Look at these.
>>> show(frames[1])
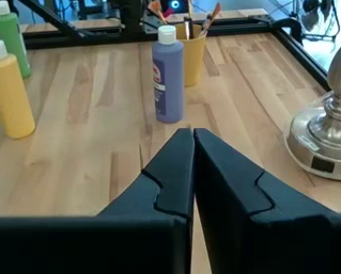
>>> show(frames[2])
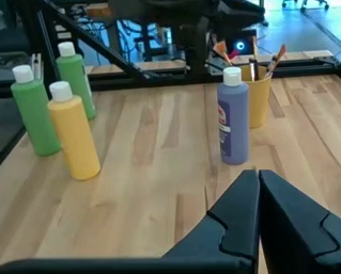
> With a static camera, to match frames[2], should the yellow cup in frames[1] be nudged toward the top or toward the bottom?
toward the bottom
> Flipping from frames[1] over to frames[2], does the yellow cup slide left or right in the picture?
right
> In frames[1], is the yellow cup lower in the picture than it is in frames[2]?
no
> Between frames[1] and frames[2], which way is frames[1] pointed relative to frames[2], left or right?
right
